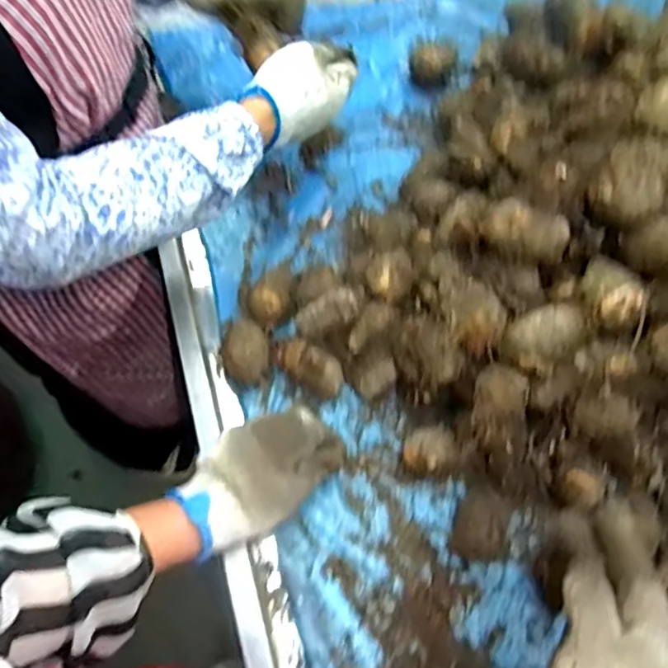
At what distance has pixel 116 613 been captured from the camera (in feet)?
1.263

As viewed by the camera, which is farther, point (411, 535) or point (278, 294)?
point (278, 294)

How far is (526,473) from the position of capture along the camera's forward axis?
50.5 cm

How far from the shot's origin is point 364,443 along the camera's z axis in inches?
21.59

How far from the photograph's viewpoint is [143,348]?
714mm

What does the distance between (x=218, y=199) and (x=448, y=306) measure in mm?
212

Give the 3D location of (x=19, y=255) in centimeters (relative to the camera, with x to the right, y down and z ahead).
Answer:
(-21.4, -5.4, 40.7)

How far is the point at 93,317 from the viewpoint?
1.981ft

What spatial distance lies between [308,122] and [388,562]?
386 millimetres

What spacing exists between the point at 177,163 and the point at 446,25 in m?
0.489

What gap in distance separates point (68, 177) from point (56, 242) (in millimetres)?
49

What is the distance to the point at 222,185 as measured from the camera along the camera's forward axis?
0.485 metres

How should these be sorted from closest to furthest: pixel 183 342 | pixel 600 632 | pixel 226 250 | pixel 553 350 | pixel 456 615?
1. pixel 600 632
2. pixel 553 350
3. pixel 456 615
4. pixel 183 342
5. pixel 226 250

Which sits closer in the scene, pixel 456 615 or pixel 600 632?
pixel 600 632

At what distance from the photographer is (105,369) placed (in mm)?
705

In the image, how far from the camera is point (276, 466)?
0.467 m

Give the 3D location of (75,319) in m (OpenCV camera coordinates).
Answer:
(-0.257, -0.014, 0.597)

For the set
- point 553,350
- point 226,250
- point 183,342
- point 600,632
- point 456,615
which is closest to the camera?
point 600,632

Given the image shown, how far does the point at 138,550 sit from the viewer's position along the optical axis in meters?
0.399

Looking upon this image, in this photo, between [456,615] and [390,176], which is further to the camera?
[390,176]

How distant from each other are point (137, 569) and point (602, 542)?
307mm

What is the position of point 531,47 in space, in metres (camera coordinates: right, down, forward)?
(0.204, -0.296, 0.618)

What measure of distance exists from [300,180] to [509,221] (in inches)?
11.54
